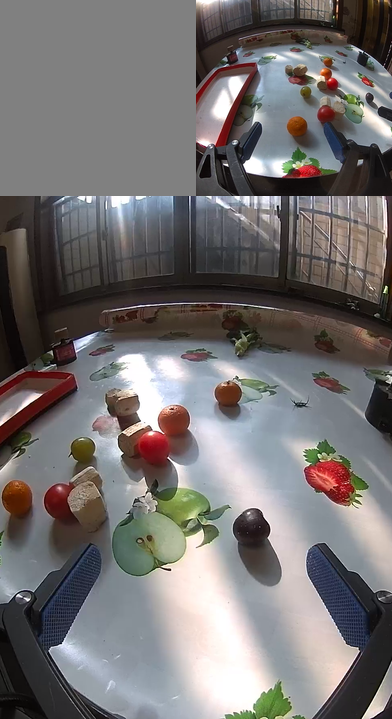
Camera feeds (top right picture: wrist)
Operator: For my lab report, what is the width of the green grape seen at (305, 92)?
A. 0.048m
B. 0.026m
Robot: B
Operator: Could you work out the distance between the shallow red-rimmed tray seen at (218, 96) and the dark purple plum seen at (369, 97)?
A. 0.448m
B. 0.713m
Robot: A
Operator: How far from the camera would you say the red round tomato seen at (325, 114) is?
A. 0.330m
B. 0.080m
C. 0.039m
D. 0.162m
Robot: D
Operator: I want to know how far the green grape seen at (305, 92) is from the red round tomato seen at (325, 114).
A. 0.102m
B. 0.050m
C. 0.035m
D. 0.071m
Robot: D
